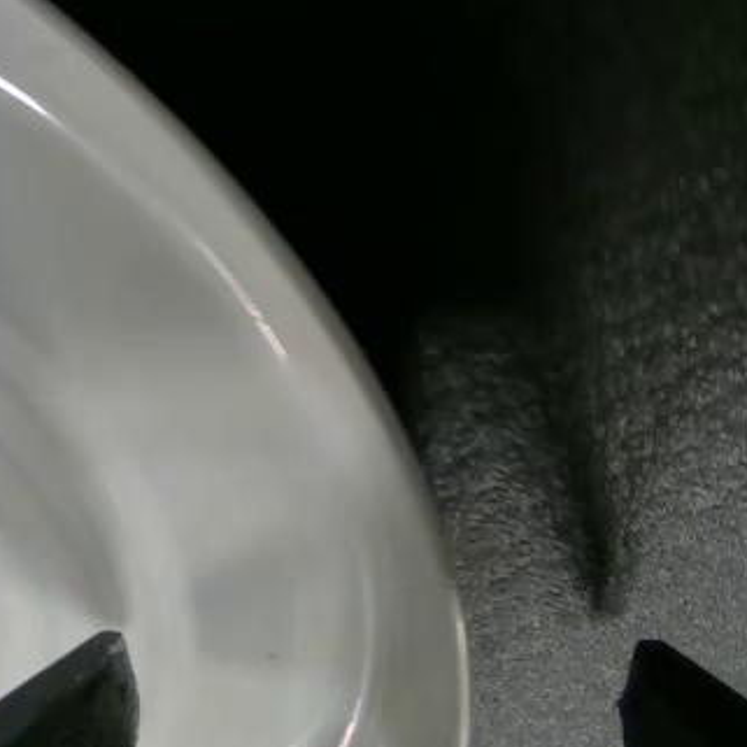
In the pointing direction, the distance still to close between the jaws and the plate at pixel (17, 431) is 1.1 cm.
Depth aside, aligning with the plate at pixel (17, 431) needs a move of 4.4 cm left and 2.8 cm up.
